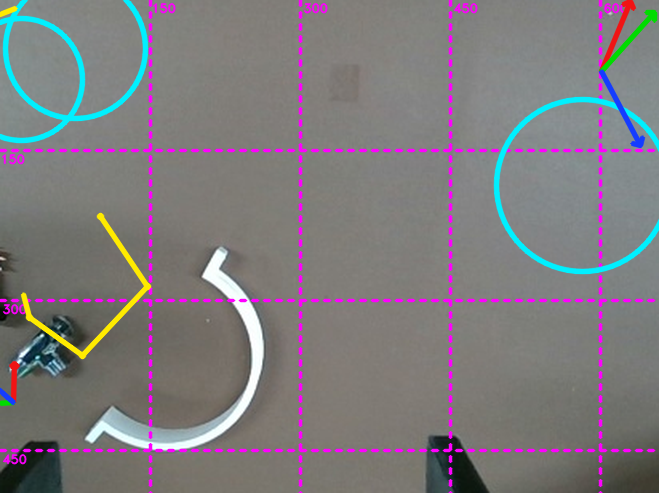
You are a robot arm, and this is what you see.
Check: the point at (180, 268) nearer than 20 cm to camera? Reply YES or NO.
NO

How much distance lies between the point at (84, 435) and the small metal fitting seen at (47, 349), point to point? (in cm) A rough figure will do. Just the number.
8

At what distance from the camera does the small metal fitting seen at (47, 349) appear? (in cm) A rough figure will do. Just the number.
49

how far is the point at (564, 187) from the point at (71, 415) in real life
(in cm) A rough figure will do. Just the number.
45

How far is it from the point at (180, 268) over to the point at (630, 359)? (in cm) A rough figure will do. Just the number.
38

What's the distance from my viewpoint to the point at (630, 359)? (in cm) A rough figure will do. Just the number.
53

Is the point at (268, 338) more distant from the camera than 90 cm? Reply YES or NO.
NO

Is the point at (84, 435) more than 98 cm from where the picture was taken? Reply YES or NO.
NO

